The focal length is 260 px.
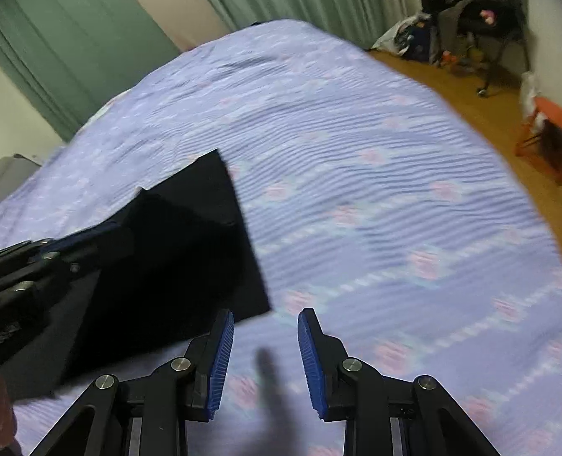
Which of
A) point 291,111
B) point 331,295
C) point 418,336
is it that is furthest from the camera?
point 291,111

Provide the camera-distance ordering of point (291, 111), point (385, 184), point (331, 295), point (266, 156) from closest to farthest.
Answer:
point (331, 295) < point (385, 184) < point (266, 156) < point (291, 111)

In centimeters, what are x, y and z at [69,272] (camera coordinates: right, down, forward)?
(-11.1, 2.1, 10.1)

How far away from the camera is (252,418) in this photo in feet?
0.375

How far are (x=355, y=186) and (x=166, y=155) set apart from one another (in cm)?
24.7

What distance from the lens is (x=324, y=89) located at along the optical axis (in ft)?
0.992

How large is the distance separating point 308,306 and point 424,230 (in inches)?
3.61

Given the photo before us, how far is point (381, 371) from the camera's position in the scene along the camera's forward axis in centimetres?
11.4

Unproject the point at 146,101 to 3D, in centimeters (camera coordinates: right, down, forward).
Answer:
(-36.4, -36.1, 58.8)

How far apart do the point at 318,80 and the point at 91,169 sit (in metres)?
0.462

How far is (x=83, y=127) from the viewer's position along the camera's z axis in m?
1.342

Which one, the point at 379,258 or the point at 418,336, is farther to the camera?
the point at 379,258

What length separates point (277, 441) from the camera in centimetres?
10.3

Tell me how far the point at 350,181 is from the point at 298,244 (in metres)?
0.066

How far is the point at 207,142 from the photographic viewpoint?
0.295 metres

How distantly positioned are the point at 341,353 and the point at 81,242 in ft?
0.439

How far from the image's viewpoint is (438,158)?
0.186 meters

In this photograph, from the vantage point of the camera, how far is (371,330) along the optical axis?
5.05 inches

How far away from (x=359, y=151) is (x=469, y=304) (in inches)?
5.89

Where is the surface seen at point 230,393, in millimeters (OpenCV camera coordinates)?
(-28, 96, 127)

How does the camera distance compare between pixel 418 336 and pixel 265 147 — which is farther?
pixel 265 147

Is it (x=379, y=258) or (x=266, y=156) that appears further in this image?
(x=266, y=156)

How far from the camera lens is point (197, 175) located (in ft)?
0.844
